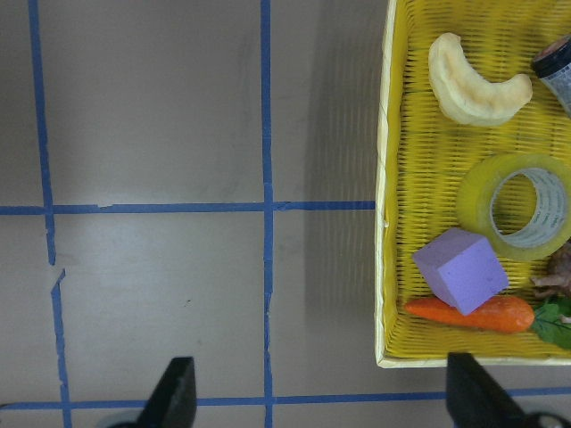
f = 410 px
A string stretched from point [167, 146] to point [408, 91] would measure eleven inches.
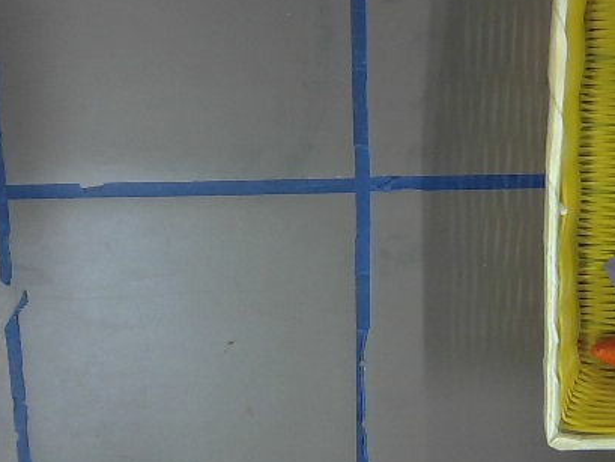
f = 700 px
A string stretched from point [551, 258] to point [453, 155] would measure four inches.
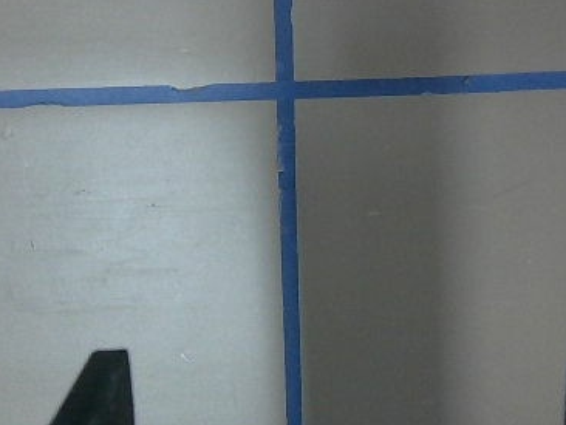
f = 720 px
A string stretched from point [422, 112] to point [75, 71] would measure eight inches.
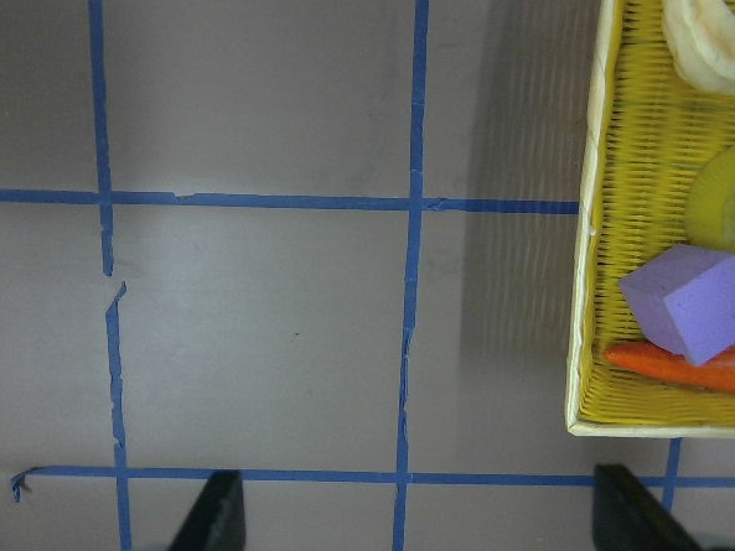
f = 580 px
A string stretched from point [338, 414] to point [539, 216] would measure nine inches.
